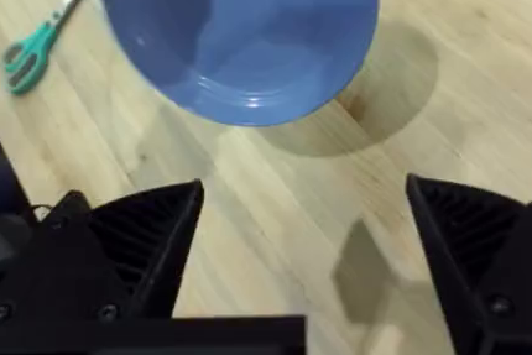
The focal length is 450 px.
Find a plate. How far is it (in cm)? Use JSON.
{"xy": [241, 6], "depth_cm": 30.1}
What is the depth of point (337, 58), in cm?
29.1
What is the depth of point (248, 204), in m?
0.454
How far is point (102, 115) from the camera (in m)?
0.557
